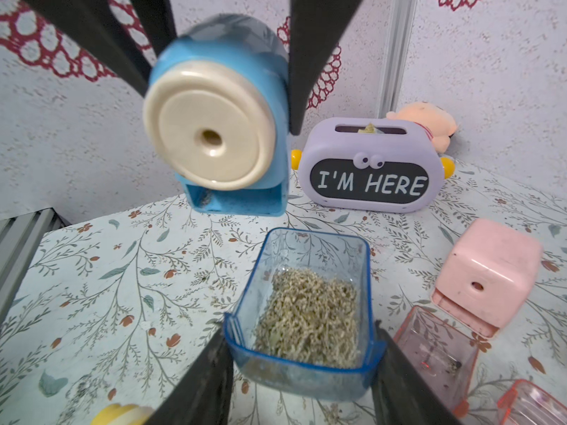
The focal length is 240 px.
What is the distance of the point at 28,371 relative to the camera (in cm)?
21.7

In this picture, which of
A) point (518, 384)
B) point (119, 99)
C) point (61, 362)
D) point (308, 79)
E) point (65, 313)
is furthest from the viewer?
point (119, 99)

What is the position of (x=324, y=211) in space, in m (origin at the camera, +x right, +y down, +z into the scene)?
(0.064, -0.001, 0.360)

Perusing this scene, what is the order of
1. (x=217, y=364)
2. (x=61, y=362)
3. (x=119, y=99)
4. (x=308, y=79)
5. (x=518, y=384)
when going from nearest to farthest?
(x=217, y=364)
(x=308, y=79)
(x=518, y=384)
(x=61, y=362)
(x=119, y=99)

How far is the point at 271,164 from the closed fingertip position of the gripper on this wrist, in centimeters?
6.9

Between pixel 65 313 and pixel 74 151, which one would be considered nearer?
pixel 65 313

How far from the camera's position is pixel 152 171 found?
458 millimetres

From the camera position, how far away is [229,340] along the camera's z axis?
76 mm

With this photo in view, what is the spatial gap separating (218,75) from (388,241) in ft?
0.934

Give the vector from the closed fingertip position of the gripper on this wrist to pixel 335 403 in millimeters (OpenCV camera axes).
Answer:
(31, 83, 80)

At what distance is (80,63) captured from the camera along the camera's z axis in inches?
13.80

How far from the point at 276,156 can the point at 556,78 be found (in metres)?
0.527

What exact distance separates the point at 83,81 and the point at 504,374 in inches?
22.72

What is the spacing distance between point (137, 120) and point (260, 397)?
16.45 inches

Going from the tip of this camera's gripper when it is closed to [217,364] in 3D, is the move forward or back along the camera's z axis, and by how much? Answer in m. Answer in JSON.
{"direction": "back", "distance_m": 0.024}

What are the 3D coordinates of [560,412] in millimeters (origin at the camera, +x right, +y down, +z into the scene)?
(197, 133, 156)

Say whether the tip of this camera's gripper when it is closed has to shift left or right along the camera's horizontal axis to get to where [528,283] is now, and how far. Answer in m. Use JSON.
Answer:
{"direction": "right", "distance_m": 0.163}

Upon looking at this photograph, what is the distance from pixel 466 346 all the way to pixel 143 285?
32.5 cm

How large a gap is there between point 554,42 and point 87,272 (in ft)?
2.361

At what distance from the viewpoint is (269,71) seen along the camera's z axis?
9.1 centimetres

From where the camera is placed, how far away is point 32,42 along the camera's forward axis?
12.71 inches

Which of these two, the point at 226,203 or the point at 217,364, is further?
the point at 226,203

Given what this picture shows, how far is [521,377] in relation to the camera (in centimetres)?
17.6

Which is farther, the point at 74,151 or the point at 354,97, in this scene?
the point at 354,97

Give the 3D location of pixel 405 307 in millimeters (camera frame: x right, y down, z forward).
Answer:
(122, 88, 230)

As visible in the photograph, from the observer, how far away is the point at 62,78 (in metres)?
0.350

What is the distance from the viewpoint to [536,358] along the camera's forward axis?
18.4cm
